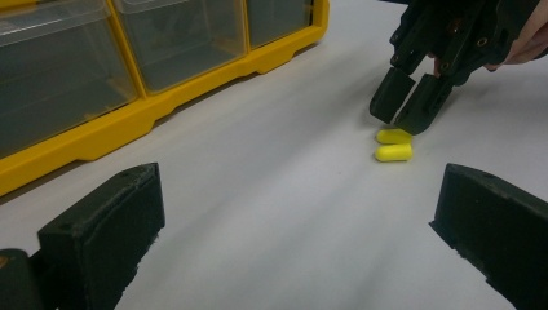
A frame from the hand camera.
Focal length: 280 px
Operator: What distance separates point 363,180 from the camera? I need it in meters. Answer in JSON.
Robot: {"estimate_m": 0.199}
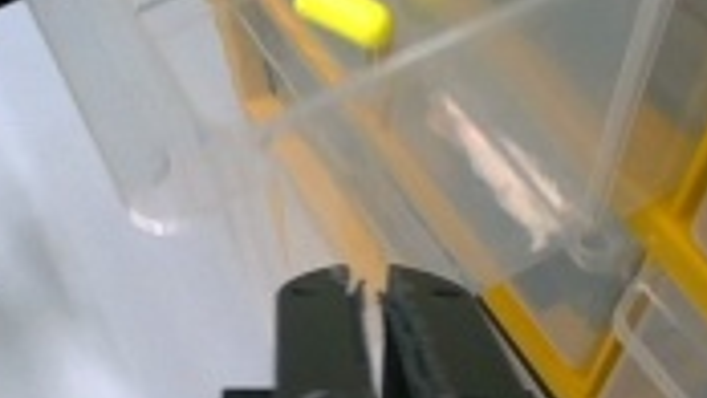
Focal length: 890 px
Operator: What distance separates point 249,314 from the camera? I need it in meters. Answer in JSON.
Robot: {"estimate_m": 0.422}
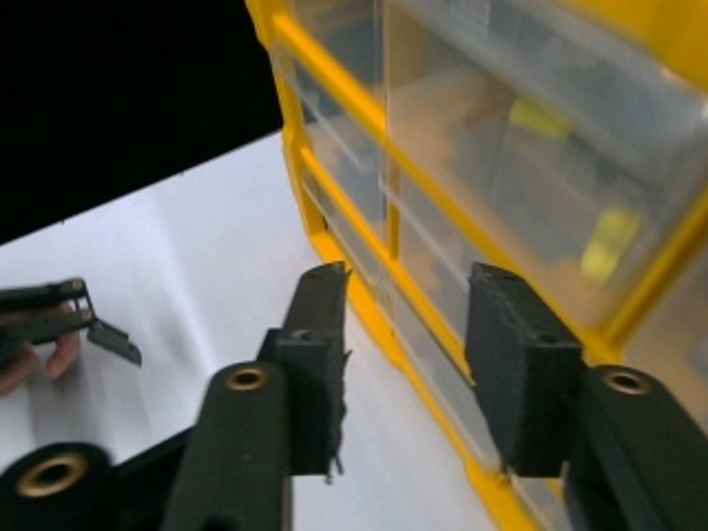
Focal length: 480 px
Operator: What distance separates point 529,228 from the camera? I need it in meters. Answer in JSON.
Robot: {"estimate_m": 0.146}
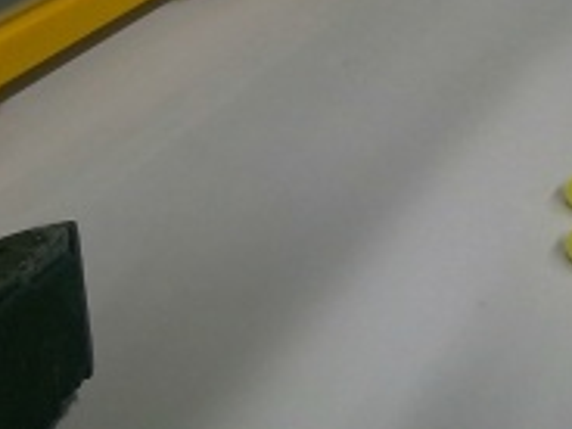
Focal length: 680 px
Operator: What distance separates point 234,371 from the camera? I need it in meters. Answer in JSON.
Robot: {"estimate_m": 0.171}
